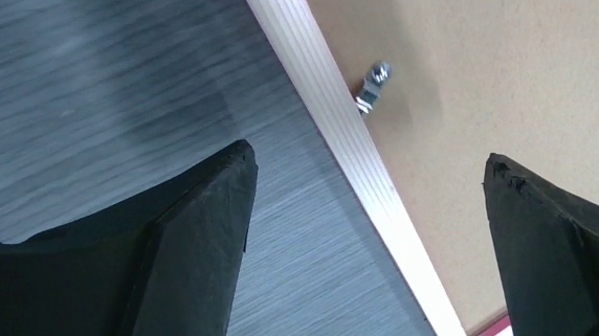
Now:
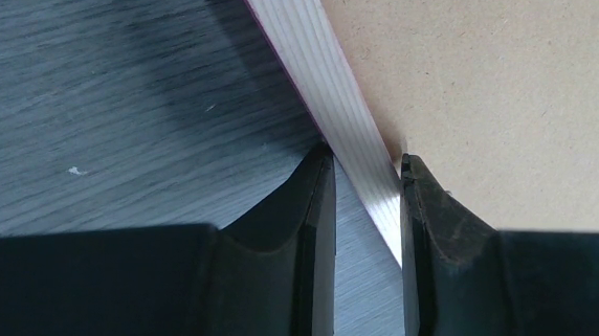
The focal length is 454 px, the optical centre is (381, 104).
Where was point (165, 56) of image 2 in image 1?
[2, 66]
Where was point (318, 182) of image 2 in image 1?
on the gripper
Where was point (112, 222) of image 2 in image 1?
[0, 228]
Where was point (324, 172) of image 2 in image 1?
on the gripper
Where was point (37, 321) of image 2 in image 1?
on the gripper
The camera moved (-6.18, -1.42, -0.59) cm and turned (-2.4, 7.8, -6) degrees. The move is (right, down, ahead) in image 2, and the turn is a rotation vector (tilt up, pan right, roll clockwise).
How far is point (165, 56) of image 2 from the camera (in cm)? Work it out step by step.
Match in image 1: (2, 66)
Lens distortion: small
With the camera's turn undone = (2, 66) rotated by (2.4, -7.8, 6) degrees = (-112, -9)
Shift in x = -112 - 165 = -277 px
Pixels from centre = -112 - 381 = -493 px
Depth = (focal length · move right - pixels from centre · move ahead) / shift = (454 · (-6.18) - (-493) · (-0.59)) / (-277) = (-2805.72 - 290.87) / (-277) = -3096.59 / (-277) = 11.2 cm
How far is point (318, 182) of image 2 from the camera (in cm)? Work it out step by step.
Match in image 1: it moves with the camera, so can't triangulate
Estimated depth ≈ 11.0 cm
